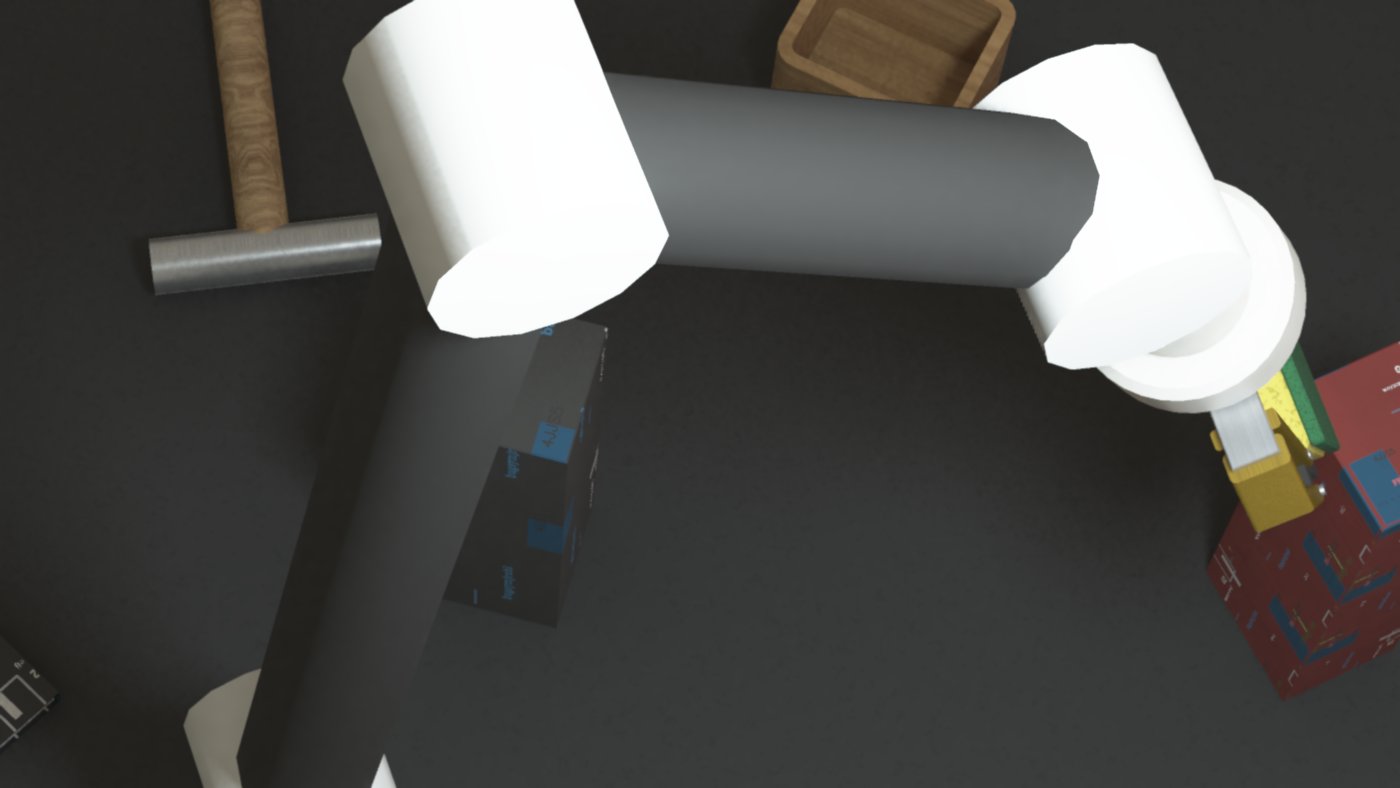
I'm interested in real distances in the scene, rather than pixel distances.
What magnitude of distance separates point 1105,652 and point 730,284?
258 mm

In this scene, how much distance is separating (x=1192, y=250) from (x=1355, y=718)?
0.602 metres

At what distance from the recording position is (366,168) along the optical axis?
184.3 centimetres

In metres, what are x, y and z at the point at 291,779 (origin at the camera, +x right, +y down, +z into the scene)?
(-0.162, 0.153, 1.482)

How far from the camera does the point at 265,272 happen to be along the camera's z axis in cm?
179.6

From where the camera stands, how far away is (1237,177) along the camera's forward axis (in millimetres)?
1870

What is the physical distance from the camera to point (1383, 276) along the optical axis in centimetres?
185.1

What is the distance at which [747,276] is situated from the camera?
6.006ft

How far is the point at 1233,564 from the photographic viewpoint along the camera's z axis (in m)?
1.740

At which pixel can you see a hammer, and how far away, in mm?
(257,186), 1807 mm

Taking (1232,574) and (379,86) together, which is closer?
(379,86)

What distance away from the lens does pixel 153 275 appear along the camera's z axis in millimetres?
1787

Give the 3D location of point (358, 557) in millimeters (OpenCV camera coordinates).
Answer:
(-119, 57, 1304)

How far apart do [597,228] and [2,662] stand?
710 millimetres

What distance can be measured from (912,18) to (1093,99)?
25.86 inches

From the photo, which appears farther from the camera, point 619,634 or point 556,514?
point 619,634

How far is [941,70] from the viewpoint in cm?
188.2
